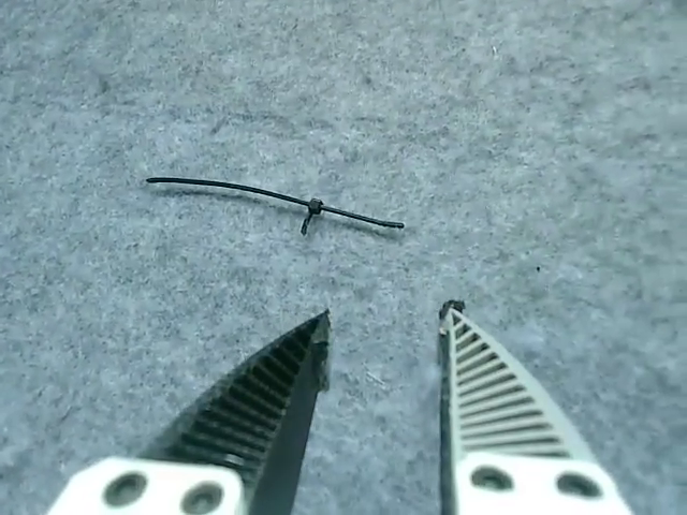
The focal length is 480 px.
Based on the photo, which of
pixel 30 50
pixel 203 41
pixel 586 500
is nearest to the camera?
pixel 586 500

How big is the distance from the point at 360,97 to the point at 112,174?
4.42 inches

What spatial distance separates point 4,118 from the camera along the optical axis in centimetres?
23.7

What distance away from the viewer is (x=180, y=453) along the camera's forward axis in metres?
0.084

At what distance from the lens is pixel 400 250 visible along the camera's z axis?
173 mm

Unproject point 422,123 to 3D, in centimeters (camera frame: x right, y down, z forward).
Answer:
(3.0, -5.1, 18.6)

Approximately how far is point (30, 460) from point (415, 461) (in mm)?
143

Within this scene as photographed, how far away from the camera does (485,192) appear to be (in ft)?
0.564

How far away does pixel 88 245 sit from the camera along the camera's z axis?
0.668ft

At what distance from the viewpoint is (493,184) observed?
0.172 metres

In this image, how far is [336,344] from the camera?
0.550 ft

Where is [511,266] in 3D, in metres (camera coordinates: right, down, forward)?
(0.056, 0.003, 0.162)

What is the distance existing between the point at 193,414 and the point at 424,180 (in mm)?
118

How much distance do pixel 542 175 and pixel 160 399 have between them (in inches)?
6.22

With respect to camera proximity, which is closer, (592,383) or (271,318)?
(592,383)

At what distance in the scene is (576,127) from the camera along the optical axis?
0.172 m

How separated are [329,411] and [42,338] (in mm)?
122

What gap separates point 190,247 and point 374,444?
10.2 cm

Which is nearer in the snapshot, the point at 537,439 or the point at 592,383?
the point at 537,439

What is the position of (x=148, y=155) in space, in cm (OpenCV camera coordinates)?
(-8.4, -4.4, 21.0)

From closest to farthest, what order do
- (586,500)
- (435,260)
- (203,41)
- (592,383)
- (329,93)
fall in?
(586,500), (592,383), (435,260), (329,93), (203,41)

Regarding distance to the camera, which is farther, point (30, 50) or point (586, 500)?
point (30, 50)

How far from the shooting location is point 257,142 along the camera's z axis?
200 millimetres
